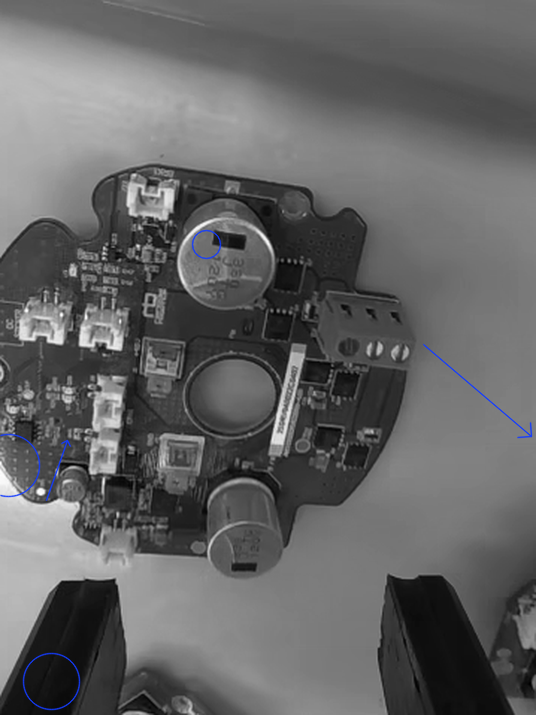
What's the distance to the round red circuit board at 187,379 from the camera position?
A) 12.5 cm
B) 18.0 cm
A) 12.5 cm
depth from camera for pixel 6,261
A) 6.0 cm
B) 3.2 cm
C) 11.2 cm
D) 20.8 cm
C) 11.2 cm
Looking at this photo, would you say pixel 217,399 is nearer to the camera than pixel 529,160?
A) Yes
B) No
B) No
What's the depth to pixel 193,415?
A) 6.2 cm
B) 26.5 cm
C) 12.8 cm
C) 12.8 cm
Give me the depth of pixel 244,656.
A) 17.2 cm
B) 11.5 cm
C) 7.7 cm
A) 17.2 cm
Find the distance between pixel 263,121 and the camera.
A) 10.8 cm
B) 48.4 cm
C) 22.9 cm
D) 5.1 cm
A) 10.8 cm
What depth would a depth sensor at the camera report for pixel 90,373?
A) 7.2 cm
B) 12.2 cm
B) 12.2 cm
